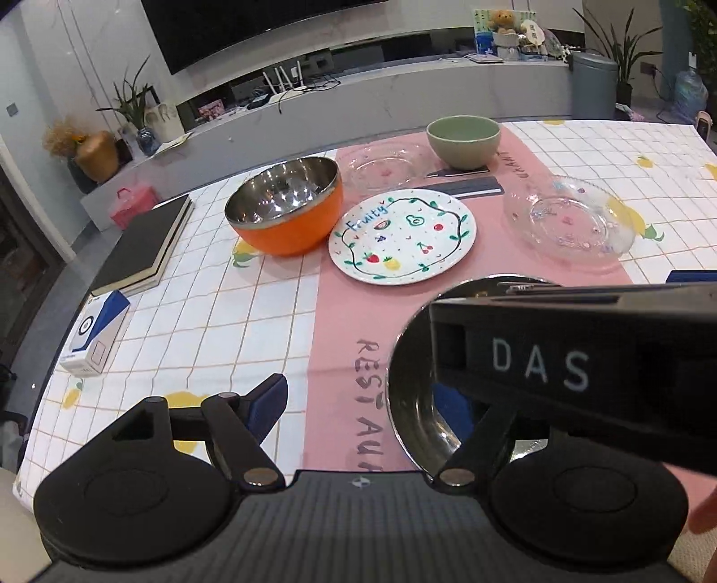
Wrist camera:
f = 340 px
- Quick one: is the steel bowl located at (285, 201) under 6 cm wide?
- no
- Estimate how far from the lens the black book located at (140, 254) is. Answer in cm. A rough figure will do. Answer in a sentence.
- The range from the camera to the black book located at (140, 254) is 41 cm.
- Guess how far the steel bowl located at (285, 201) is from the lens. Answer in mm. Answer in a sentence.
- In this image, the depth of the steel bowl located at (285, 201) is roughly 354 mm.
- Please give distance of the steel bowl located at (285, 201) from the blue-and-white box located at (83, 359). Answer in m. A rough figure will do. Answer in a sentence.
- In the real scene, the steel bowl located at (285, 201) and the blue-and-white box located at (83, 359) are separated by 0.30 m, point to point.
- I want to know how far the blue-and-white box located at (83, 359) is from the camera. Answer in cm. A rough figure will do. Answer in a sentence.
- The depth of the blue-and-white box located at (83, 359) is 29 cm.
